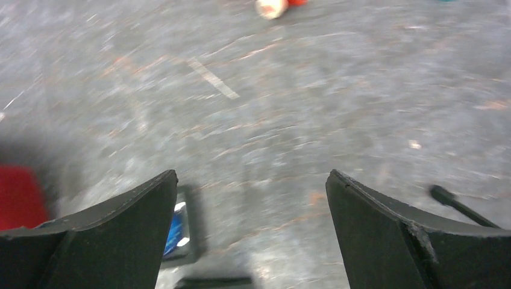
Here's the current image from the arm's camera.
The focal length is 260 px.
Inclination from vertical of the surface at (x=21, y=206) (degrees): 5
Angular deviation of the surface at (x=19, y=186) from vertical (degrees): 1
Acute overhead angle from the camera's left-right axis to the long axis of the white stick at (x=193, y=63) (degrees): 41
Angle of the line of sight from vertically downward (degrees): 14
